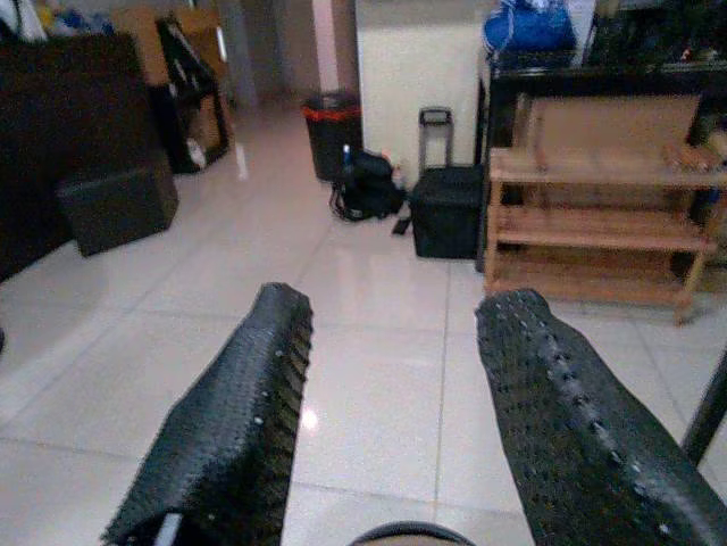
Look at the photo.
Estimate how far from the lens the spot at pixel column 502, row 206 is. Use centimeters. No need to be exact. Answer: Maybe 143 centimeters.
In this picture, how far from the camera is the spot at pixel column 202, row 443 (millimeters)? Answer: Estimated at 58 millimeters.
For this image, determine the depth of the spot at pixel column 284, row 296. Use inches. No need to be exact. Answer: Around 4 inches.
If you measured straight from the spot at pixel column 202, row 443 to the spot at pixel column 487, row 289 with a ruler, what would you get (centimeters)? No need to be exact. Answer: It's about 135 centimeters.
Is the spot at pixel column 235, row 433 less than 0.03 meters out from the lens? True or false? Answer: false
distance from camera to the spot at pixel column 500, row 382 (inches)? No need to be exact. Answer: About 3 inches from the camera.
